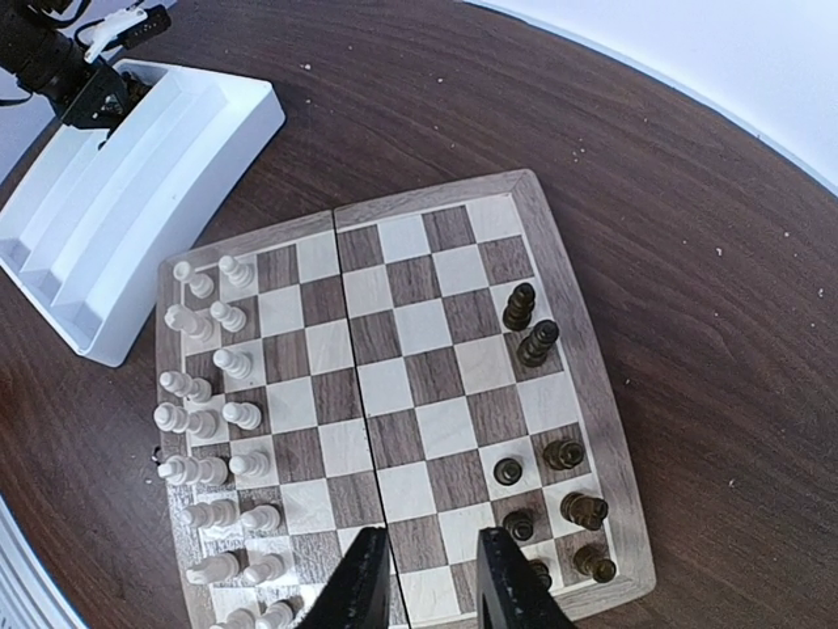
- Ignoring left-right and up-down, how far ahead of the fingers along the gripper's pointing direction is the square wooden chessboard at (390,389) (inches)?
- 5.9 inches
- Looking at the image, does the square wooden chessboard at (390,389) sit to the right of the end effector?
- Nope
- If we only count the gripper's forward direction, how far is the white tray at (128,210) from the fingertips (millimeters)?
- 274 millimeters
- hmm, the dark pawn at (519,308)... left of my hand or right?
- Right
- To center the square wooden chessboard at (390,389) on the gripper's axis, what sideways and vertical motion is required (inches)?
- Left by 0.9 inches, down by 2.2 inches
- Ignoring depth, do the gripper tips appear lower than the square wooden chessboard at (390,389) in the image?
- Yep
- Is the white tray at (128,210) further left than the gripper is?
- Yep
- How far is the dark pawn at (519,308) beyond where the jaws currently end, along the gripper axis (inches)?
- 5.9 inches
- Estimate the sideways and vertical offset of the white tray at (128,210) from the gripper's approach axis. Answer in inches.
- Left by 10.5 inches, up by 1.5 inches
